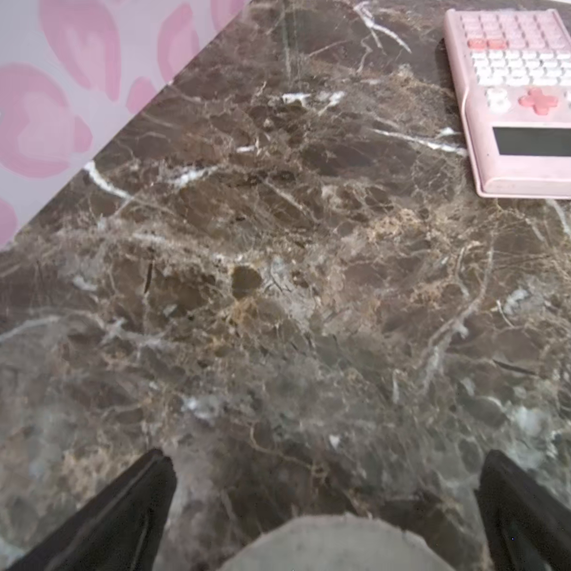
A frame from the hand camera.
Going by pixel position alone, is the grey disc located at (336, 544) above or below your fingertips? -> In the shot, the grey disc located at (336, 544) is below the fingertips.
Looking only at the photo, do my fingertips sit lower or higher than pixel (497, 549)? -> The fingertips are higher in the photo.
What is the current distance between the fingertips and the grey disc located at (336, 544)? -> The fingertips are 3.7 centimeters from the grey disc located at (336, 544).
